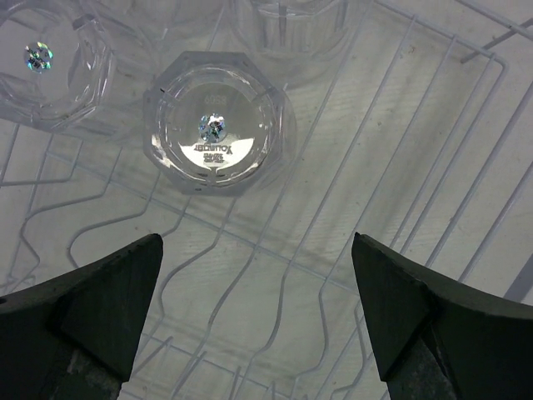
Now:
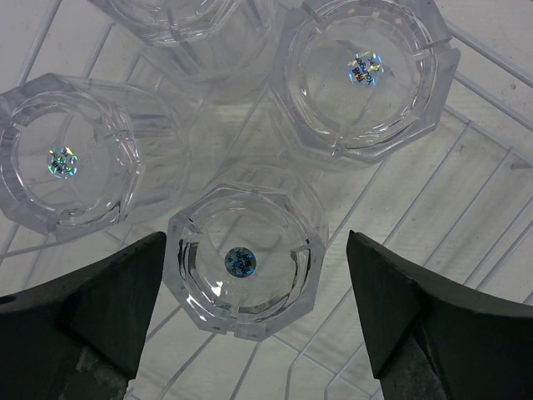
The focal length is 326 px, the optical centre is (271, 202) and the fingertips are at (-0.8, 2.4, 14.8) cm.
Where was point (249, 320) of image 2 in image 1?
[227, 183]
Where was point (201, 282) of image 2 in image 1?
[179, 151]
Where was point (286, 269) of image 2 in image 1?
[256, 131]
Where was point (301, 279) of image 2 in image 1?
[270, 136]
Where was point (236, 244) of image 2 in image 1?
[207, 111]
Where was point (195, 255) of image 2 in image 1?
[171, 126]
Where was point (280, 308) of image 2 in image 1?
[253, 166]
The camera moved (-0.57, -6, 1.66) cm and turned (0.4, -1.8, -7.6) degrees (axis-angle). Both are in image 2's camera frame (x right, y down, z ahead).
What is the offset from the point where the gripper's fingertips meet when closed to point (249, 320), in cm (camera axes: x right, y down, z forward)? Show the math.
Match in image 1: (227, 183)
Lens distortion: small
Without the rotation = (227, 183) rotated by (-0.4, 1.8, 7.6) degrees = (240, 180)
Shift in y = 180 - 320 = -140 px
Pixels from centre = 180 - 202 = -22 px
Depth = (focal length * move down - pixels from centre * move ahead) / shift = (326 * (-6) - (-22) * 1.66) / (-140) = (-1956 - (-36.52)) / (-140) = -1919.48 / (-140) = 13.7 cm
Right of the camera = (x - centre x) * depth / focal length = (249 - 271) * 13.7 / 326 = -0.9 cm
Down from the camera = (y - centre y) * depth / focal length = (320 - 202) * 13.7 / 326 = 5.0 cm
From the fingertips = (right, down, depth) - fingertips = (-0.9, 5.0, 13.7) - (-0.8, 2.4, 14.8) = (-0.1, 2.6, -1.1) cm
Is that point where the fingertips would close? maybe
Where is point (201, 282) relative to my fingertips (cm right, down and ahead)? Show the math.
Match in image 1: (179, 151)
Lens distortion: small
Without the rotation = (179, 151) rotated by (-0.4, 1.8, 7.6) degrees = (197, 143)
Shift in y = 143 - 282 = -139 px
Pixels from centre = 143 - 202 = -59 px
Depth = (focal length * move down - pixels from centre * move ahead) / shift = (326 * (-6) - (-59) * 1.66) / (-139) = (-1956 - (-97.94)) / (-139) = -1858.06 / (-139) = 13.4 cm
Right of the camera = (x - centre x) * depth / focal length = (201 - 271) * 13.4 / 326 = -2.9 cm
Down from the camera = (y - centre y) * depth / focal length = (282 - 202) * 13.4 / 326 = 3.3 cm
From the fingertips = (right, down, depth) - fingertips = (-2.9, 3.3, 13.4) - (-0.8, 2.4, 14.8) = (-2.1, 0.9, -1.4) cm
Is that point where the fingertips would close? maybe
